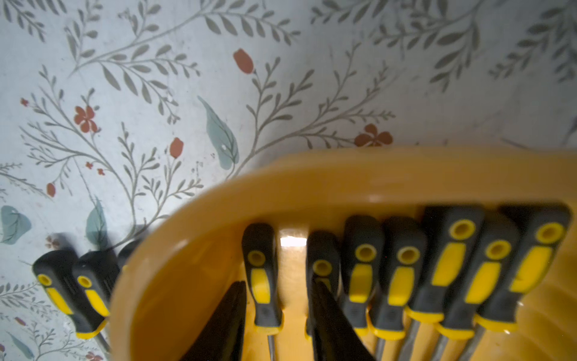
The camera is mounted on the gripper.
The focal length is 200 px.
Which has the larger distance to the camera, the surface at (62, 223) or the surface at (249, 288)?
The surface at (62, 223)
Is the surface at (286, 81) out past 0.05 metres from the camera? Yes or no?
Yes
How far into the scene is the surface at (325, 117), counting from the camera in meters?
Approximately 0.089 metres
Estimate the true distance between the surface at (59, 48) and the surface at (103, 211). Give it in meters.
Approximately 0.079 metres
